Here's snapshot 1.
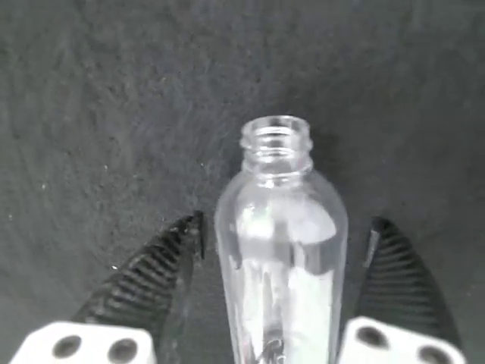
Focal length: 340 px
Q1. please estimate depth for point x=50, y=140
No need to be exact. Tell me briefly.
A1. I'd say 12 centimeters.

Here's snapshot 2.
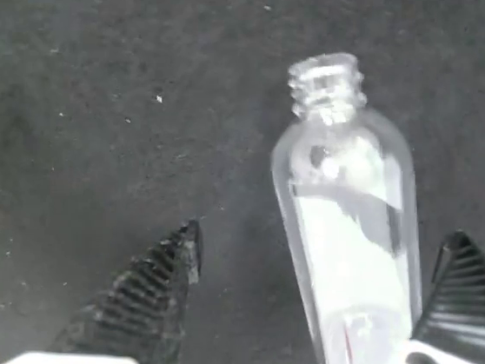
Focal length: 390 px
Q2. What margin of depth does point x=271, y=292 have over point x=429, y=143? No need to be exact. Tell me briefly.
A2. My estimate is 3 centimeters.

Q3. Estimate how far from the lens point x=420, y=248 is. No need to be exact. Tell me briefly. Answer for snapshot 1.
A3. The camera is 14 centimeters from point x=420, y=248.

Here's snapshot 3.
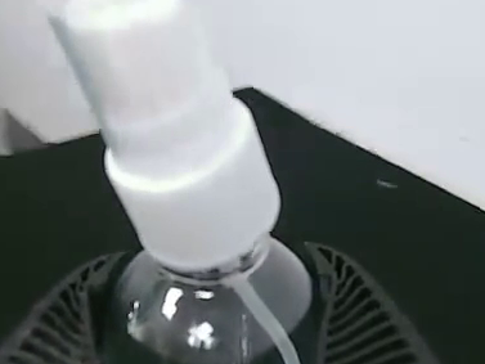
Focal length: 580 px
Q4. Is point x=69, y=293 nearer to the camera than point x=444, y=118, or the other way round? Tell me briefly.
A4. It looks like point x=69, y=293 is nearer.

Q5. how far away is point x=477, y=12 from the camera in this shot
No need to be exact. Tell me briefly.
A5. About 36 centimeters.

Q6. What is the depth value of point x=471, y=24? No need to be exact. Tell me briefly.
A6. Somewhere near 37 centimeters.

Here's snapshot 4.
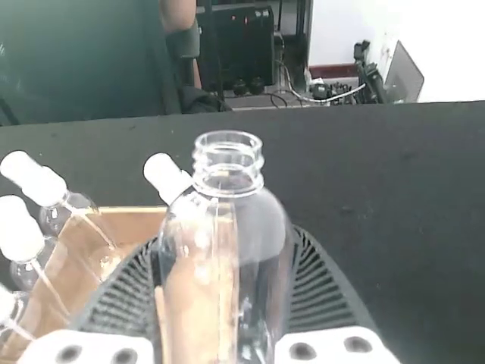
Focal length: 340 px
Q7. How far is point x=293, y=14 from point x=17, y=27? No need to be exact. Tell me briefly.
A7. ~114 centimeters

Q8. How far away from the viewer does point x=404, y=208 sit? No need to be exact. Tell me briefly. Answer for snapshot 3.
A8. Depth: 38 centimeters.

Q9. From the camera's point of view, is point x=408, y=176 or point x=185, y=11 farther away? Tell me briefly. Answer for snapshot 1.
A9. Point x=408, y=176 is farther.

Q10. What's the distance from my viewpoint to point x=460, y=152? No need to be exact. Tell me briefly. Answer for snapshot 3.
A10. Close to 41 centimeters.

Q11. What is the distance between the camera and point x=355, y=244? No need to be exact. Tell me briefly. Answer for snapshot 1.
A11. About 14 centimeters from the camera.

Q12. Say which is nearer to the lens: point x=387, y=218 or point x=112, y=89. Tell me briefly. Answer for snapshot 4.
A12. Point x=387, y=218, I think.

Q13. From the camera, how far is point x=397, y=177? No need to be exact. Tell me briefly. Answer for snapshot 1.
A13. That's 12 centimeters.

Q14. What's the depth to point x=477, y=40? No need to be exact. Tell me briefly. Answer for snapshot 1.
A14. About 10 centimeters.

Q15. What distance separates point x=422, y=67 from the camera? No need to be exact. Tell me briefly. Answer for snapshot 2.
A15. About 13 centimeters.

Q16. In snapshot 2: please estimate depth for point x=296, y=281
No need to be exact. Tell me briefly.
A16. Close to 17 centimeters.

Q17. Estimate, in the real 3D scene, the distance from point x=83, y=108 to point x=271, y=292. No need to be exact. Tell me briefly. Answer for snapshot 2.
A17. That's roughly 11 centimeters.

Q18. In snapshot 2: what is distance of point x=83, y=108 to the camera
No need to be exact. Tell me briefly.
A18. About 14 centimeters.

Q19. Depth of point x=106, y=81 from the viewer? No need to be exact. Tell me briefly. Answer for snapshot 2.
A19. Approximately 13 centimeters.

